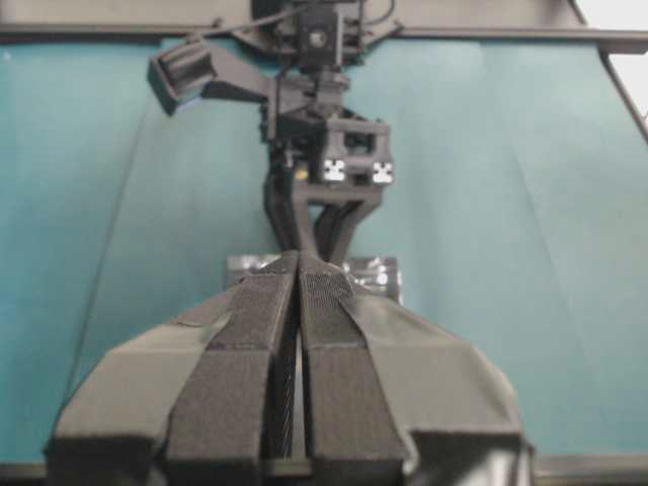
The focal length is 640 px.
How far is point column 528, row 319 from me, looking through this camera (m)? Number only.
0.405
What's the camera depth reading for point column 572, row 32 (m)? Number only.
0.653
Please tell me whether point column 22, row 19 or point column 167, row 301 is farther from the camera.
point column 22, row 19
farther from camera: point column 621, row 136 than point column 29, row 295? Return a boolean.
True
What's the camera's distance to point column 50, row 89 (m)? Number only.
0.591
In the actual world, point column 50, row 89 is how far from point column 167, row 301 (m)? Number only.
0.293
